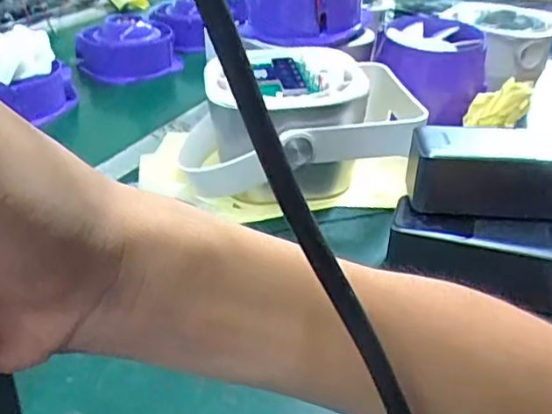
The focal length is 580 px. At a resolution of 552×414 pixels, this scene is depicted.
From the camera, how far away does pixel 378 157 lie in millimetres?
502

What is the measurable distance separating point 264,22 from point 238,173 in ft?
0.650

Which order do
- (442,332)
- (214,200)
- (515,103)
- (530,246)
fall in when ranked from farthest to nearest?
1. (515,103)
2. (214,200)
3. (530,246)
4. (442,332)

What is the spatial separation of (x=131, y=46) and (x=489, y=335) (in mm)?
675

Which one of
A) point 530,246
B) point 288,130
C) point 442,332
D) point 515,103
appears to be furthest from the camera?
point 515,103

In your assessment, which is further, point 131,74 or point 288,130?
point 131,74

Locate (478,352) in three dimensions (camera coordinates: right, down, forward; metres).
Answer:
(0.080, 0.057, 0.229)

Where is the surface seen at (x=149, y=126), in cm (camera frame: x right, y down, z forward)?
(-19.8, -12.5, 91.0)

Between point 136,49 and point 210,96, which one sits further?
point 136,49

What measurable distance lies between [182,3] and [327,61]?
0.428 meters

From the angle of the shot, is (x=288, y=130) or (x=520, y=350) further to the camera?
(x=288, y=130)

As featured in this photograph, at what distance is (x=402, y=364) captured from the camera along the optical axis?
0.211 m

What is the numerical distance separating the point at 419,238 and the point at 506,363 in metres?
0.180

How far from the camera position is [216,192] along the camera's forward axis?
523mm

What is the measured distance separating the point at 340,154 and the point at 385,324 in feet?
0.991

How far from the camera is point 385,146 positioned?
496 mm

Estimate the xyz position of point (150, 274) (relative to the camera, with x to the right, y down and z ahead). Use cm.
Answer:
(-3.2, 1.7, 14.6)

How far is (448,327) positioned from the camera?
224 mm

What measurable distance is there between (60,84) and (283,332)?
1.978 feet

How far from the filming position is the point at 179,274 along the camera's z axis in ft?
0.500

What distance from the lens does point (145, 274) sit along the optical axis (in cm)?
14.5

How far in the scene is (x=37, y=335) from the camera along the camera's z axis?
14.2 centimetres

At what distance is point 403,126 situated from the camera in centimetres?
48.7
